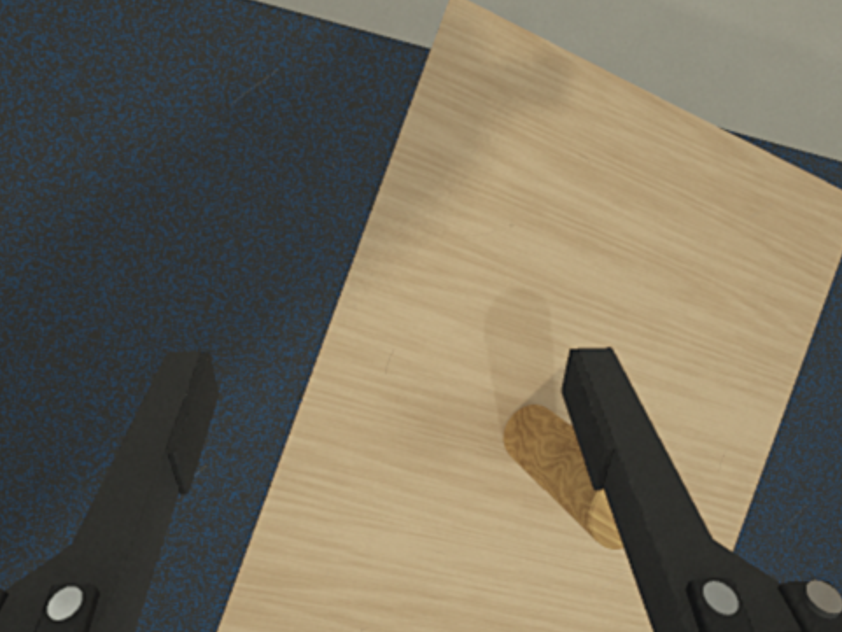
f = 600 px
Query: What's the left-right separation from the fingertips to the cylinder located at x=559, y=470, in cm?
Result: right: 8.7
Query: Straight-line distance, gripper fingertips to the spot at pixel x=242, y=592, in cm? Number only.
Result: 26.1
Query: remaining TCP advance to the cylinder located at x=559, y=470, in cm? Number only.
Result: 9.1
